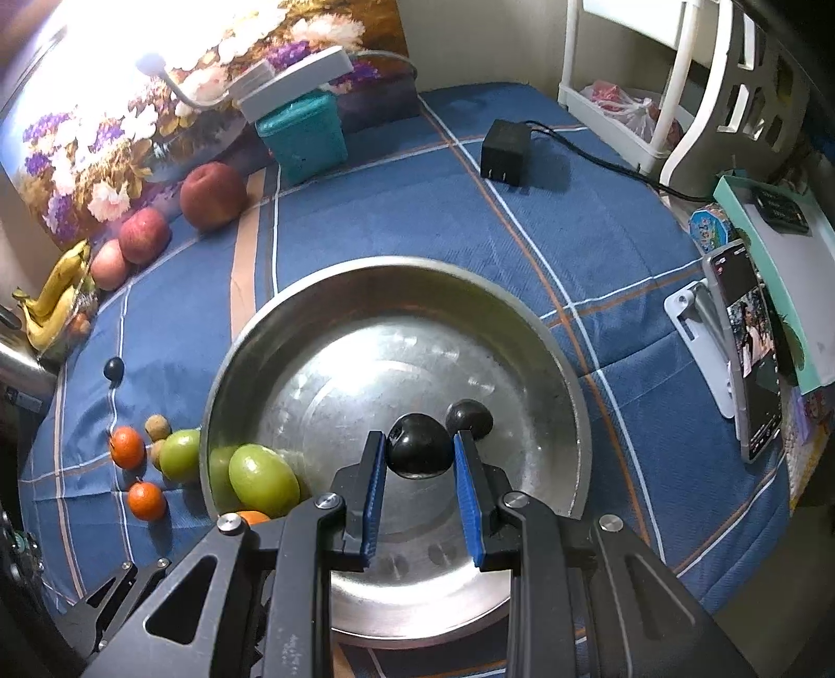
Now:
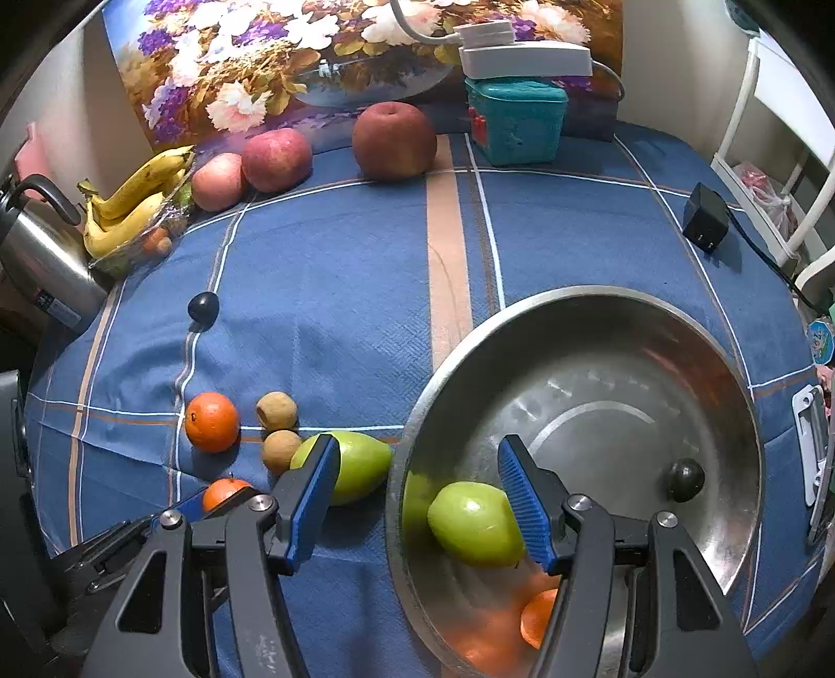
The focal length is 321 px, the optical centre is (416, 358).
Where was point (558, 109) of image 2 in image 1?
[327, 116]
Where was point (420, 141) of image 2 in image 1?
[225, 191]
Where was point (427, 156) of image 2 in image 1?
[237, 200]
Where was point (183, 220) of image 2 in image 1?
[94, 303]
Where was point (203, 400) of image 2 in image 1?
[117, 433]
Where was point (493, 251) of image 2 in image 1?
[273, 267]
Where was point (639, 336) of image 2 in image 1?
[389, 297]
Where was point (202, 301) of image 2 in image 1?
[111, 365]
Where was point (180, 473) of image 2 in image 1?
[121, 492]
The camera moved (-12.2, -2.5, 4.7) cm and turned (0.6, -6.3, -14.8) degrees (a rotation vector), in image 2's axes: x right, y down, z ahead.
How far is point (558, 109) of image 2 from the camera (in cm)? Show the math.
Same point in image 1: (327, 116)
Lens distortion: too large to triangulate
Estimated depth ≈ 19.5 cm
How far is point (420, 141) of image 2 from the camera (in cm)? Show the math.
Same point in image 1: (225, 191)
Lens distortion: too large to triangulate
Estimated depth ≈ 22.6 cm
